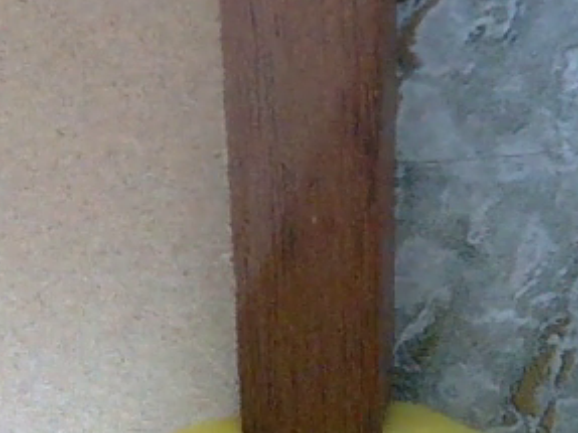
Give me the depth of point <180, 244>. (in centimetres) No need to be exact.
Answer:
10 centimetres
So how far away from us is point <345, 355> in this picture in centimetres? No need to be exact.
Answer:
9 centimetres
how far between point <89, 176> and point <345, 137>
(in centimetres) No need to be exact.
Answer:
4 centimetres
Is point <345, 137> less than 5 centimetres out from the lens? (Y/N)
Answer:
N
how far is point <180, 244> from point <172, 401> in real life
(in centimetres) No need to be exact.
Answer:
2 centimetres
